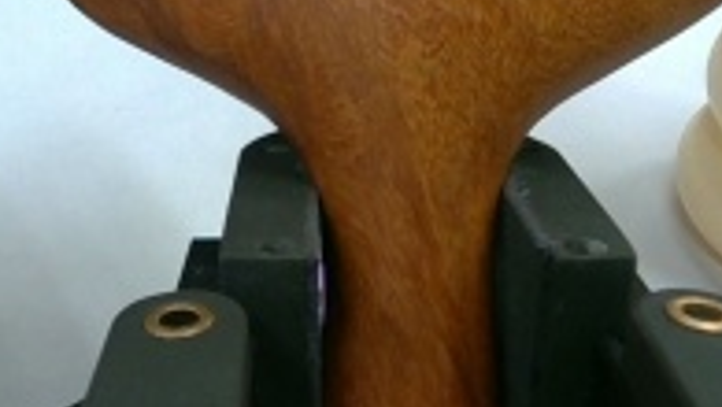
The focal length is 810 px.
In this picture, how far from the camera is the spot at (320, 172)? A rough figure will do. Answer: 9 cm
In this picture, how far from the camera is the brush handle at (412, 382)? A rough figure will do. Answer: 9 cm
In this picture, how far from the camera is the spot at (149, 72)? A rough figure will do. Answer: 32 cm
